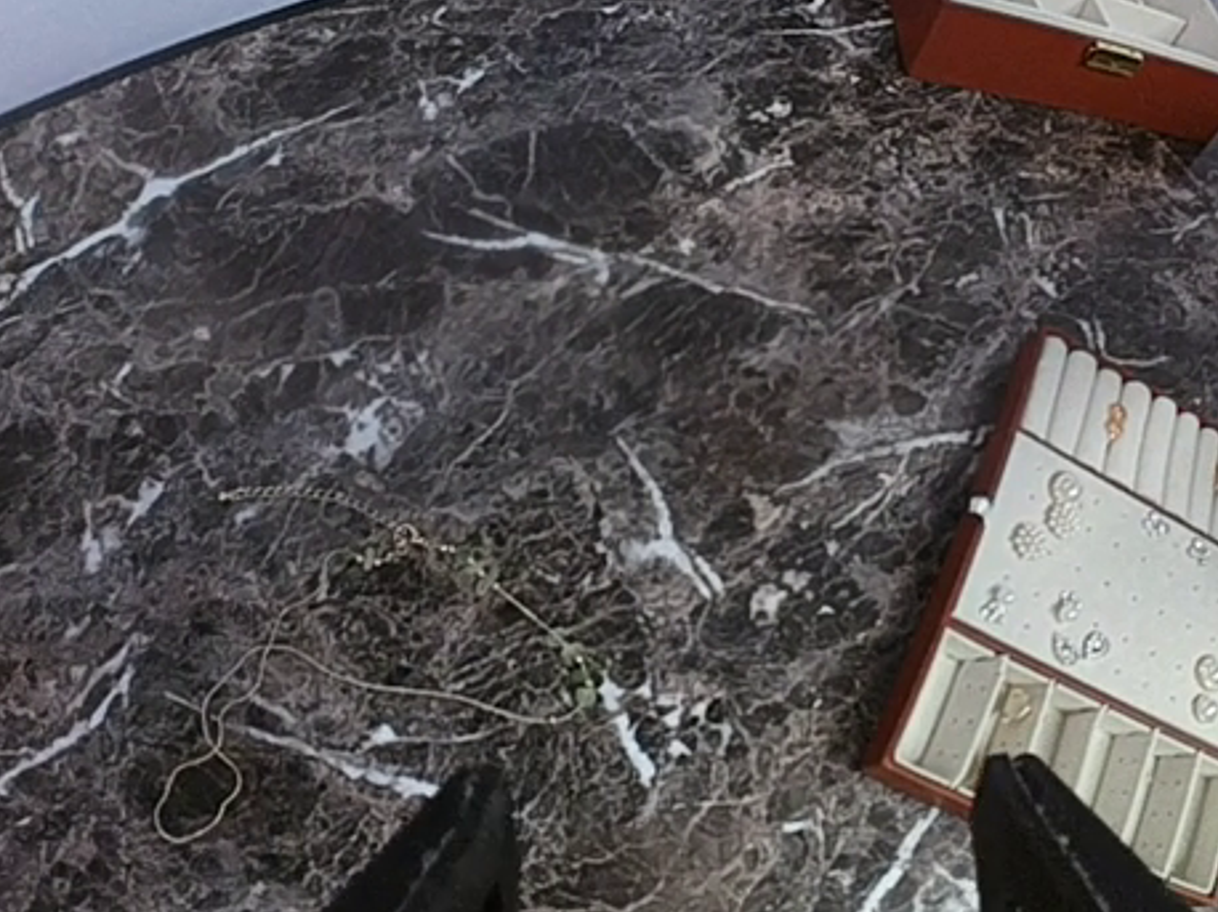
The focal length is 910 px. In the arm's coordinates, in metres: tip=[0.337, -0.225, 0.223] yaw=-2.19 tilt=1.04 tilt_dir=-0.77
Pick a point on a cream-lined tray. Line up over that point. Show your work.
Cream-lined tray: at (1102, 634)
Going straight down, the gripper lands at: (584, 851)
Error right in the picture ≈ 0.189 m
Error up in the picture ≈ 0.074 m
Picture right, in the arm's axes = (cos(yaw), sin(yaw)) = (cos(-2.19), sin(-2.19)) = (-0.580, -0.814)
Picture up, in the arm's axes = (-sin(yaw), cos(yaw)) = (0.814, -0.580)
Move = error right × picture right + error up × picture up = 0.189 × (-0.580, -0.814) + 0.074 × (0.814, -0.580) = (-0.049, -0.197) m
New position = tip + move = (0.337, -0.225) + (-0.049, -0.197) = (0.288, -0.422) m
Length of the move = √((-0.049)² + (-0.197)²) = 0.203 m
Lined up already (within 0.02 m)? 0.203 ≥ 0.02, so no
